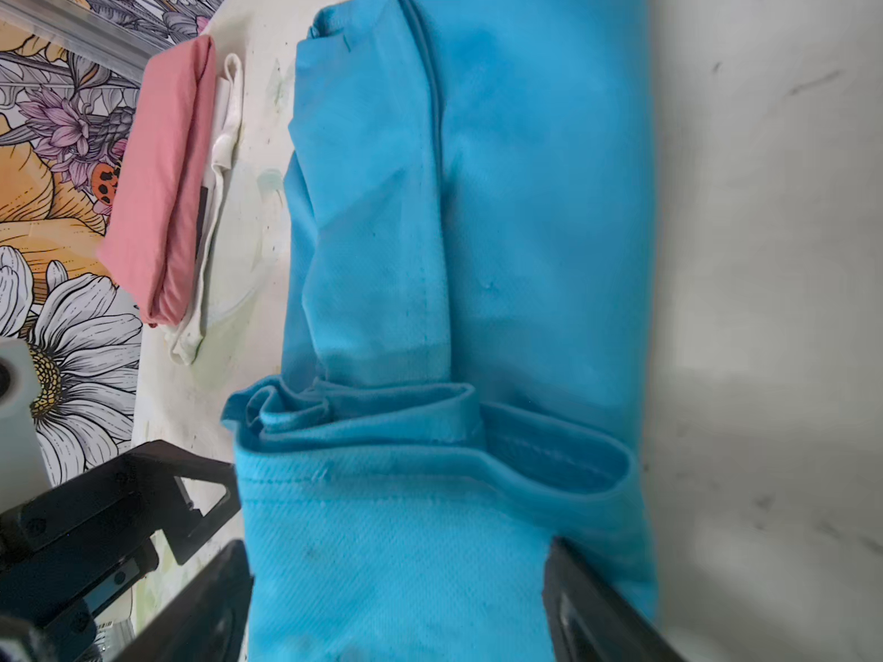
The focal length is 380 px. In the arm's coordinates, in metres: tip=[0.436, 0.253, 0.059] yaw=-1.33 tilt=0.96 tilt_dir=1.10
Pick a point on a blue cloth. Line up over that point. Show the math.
Blue cloth: pixel (434, 443)
Spot straight below the gripper: (428, 544)
Offset right in the picture ≈ 0.000 m
Offset up in the picture ≈ 0.025 m
Picture right, in the arm's axes = (cos(yaw), sin(yaw)) = (cos(-1.33), sin(-1.33)) = (0.238, -0.971)
Picture up, in the arm's axes = (-sin(yaw), cos(yaw)) = (0.971, 0.238)
Move = offset right × picture right + offset up × picture up = 0.000 × (0.238, -0.971) + 0.025 × (0.971, 0.238) = (0.024, 0.006) m
Goal = tip + move = (0.436, 0.253) + (0.024, 0.006) = (0.460, 0.259) m
Distance to move = √(0.024² + 0.006²) = 0.025 m
Already lined up (within 0.02 m)? 0.025 ≥ 0.02, so no
